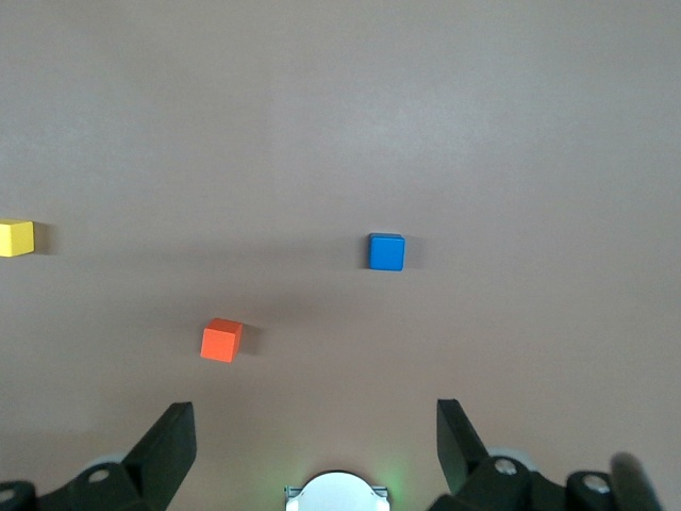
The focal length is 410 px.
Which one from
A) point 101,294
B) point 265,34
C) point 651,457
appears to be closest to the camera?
point 265,34

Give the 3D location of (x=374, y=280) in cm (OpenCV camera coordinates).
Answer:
(5.0, 3.8, 67.0)

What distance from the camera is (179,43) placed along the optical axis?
60.3 cm

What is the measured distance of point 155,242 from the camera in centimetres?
66.1

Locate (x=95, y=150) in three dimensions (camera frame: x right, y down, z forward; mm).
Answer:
(-384, -165, 633)

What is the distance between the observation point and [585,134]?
2.040 ft

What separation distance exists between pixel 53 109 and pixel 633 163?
2.930 ft

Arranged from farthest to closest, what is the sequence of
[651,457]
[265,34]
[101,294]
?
1. [651,457]
2. [101,294]
3. [265,34]

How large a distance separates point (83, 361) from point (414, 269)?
0.585 metres

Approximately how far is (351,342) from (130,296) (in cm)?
37.5

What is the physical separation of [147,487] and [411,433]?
67.8 cm

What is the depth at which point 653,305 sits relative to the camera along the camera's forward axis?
67.2cm

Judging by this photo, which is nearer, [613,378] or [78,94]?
[78,94]

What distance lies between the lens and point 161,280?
673 mm

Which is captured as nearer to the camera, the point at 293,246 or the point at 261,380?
the point at 293,246

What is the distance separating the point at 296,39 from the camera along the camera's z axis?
23.65 inches

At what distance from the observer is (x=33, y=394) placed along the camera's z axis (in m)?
0.715

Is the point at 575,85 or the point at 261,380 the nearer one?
the point at 575,85

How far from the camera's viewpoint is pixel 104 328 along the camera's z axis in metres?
0.691

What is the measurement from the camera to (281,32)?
0.599 metres

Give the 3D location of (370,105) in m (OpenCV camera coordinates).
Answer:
(0.042, -0.228, 0.618)

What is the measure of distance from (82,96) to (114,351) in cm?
41.4

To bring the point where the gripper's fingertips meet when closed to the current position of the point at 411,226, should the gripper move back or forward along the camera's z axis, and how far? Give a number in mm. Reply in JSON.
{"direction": "forward", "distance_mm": 489}

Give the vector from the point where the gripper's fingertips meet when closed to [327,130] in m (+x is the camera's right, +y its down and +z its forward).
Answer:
(-0.013, -0.253, 0.462)

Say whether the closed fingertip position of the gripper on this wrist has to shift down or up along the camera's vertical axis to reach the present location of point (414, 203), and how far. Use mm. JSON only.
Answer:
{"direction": "up", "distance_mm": 143}

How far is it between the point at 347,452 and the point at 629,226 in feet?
1.984

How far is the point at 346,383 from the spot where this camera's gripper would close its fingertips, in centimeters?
56.4
